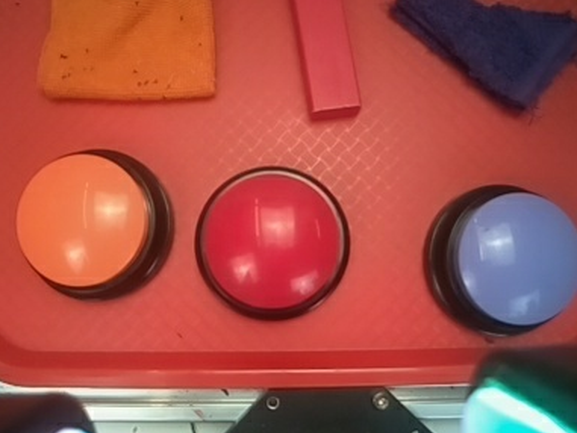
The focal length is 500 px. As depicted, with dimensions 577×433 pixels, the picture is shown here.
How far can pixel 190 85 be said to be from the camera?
29.1 centimetres

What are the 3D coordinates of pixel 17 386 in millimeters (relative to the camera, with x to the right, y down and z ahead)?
(-152, 95, 268)

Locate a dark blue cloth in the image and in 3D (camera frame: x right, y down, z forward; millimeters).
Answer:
(494, 37), at (119, -104, 290)

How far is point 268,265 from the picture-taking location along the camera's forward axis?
255mm

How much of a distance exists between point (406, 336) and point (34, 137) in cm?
24.9

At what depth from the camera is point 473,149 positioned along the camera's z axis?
0.296m

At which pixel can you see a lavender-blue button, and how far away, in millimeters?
(518, 256), 257 millimeters

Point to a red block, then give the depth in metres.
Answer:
[321,43], 0.290 metres

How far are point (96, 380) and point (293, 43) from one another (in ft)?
0.735

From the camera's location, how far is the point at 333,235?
0.267 metres

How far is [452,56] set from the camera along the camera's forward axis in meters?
0.298

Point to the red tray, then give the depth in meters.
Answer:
[282, 348], 0.280 meters

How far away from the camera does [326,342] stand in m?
0.280

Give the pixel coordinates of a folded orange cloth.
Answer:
[130,11]

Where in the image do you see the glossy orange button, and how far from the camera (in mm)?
[88,221], 257 mm

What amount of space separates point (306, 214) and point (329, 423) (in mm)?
110

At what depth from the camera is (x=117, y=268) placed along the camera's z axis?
25.6cm

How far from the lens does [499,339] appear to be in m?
0.280

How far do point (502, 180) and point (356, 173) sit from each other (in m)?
0.087

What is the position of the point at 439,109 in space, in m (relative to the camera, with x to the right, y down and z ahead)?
(0.090, -0.063, 0.299)
